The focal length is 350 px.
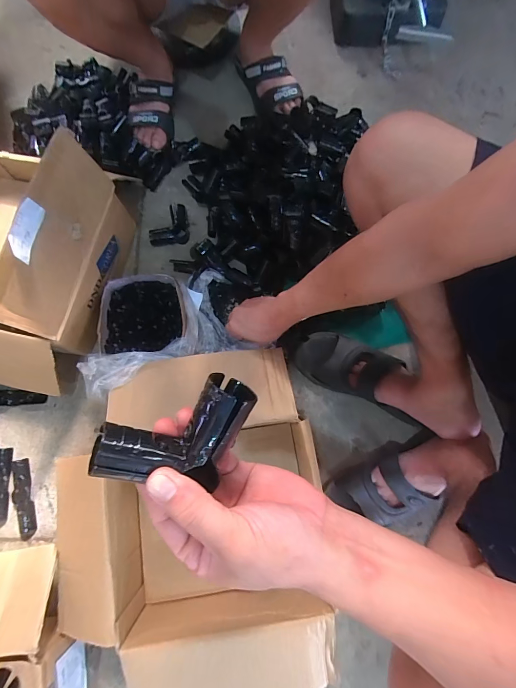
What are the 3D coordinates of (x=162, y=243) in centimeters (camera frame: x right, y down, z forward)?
(-21.1, -21.9, 76.1)

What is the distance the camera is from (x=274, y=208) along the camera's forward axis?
0.649 metres

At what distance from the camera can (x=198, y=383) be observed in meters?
0.572

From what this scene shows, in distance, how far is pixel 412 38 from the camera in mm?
795

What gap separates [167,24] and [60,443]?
0.920 meters

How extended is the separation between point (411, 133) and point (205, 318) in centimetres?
43.2

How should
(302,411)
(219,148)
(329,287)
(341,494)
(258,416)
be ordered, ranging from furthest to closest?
(219,148)
(302,411)
(341,494)
(258,416)
(329,287)

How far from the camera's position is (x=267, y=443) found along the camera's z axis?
0.667 metres

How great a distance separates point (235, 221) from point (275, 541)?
1.982 feet

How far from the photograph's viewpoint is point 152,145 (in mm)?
806

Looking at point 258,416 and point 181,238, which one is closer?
point 258,416

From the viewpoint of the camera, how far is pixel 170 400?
560 millimetres

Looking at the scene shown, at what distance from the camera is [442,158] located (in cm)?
40.5

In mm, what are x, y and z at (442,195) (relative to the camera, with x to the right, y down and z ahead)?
(173, -139, 335)

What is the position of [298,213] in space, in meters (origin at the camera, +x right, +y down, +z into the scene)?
(0.072, -0.236, 0.638)

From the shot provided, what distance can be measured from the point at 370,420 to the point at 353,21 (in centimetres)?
96.1

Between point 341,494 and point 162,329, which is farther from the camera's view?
point 162,329

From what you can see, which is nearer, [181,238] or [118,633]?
[118,633]

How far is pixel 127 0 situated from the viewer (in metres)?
0.621

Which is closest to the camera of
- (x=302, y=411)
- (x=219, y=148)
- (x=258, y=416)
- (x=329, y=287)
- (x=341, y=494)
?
(x=329, y=287)

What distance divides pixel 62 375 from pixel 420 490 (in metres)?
0.694

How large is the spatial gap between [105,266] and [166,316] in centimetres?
14.8

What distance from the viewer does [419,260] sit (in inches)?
14.53
